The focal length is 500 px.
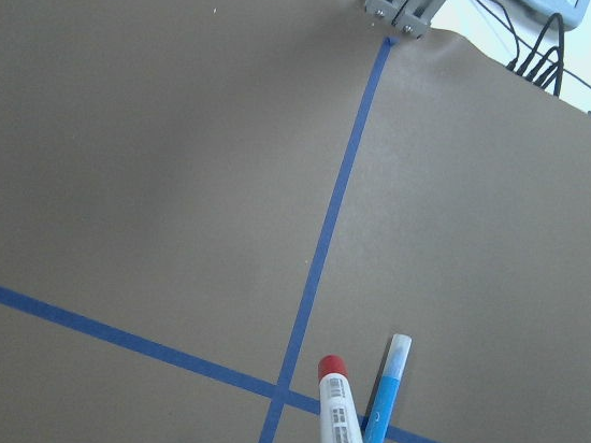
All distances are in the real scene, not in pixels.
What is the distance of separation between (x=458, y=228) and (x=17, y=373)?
14.57 inches

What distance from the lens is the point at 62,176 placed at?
37.2 centimetres

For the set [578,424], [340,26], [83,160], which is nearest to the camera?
[83,160]

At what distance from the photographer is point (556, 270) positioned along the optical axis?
18.93 inches

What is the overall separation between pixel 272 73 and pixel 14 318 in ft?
0.938

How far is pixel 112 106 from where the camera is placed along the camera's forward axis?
40.2 cm

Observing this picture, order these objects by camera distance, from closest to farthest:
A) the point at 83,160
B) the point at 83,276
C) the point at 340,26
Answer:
1. the point at 83,276
2. the point at 83,160
3. the point at 340,26

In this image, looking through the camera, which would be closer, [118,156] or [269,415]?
[269,415]

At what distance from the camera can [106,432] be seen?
325 millimetres

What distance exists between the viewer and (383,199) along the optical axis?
1.472 feet

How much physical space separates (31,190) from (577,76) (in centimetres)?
75.7

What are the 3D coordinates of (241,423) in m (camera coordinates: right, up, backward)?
(-0.038, -0.142, -0.351)

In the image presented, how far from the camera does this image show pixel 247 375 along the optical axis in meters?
0.363

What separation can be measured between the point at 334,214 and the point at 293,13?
206 millimetres

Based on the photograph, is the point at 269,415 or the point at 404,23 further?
the point at 404,23

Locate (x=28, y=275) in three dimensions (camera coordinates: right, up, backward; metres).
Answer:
(-0.181, -0.037, -0.344)

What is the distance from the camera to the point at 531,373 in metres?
0.434

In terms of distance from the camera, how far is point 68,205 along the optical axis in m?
0.367

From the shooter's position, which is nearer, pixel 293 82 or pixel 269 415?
pixel 269 415

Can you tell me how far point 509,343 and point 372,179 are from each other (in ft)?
0.632

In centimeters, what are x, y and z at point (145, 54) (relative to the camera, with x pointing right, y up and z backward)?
(-12.5, 14.0, -42.6)

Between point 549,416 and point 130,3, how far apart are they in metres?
0.511

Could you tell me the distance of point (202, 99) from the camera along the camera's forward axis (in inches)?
16.84
